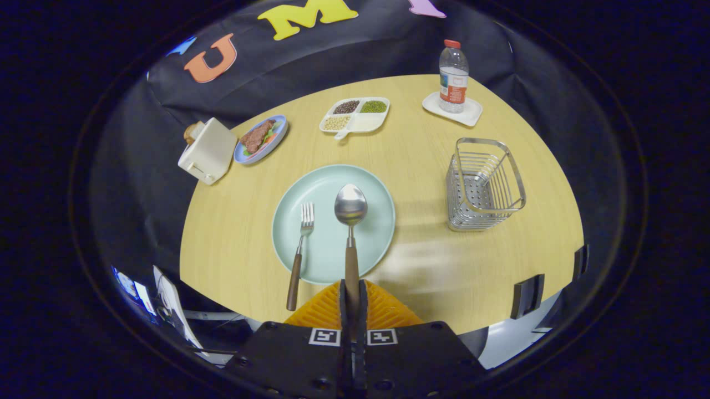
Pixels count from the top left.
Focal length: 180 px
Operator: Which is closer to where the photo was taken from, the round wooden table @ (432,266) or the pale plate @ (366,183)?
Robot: The round wooden table is closer to the camera.
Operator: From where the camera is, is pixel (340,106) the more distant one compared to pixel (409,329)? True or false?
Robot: True.
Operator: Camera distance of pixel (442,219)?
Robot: Somewhere near 23.4 cm.
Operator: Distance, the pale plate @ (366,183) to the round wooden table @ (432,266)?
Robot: My estimate is 17.0 cm.
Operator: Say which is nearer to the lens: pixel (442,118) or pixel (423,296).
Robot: Pixel (423,296) is closest.
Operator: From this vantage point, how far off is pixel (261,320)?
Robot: 21.2 cm or so.
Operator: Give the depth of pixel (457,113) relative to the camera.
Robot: Somewhere near 31.9 cm.
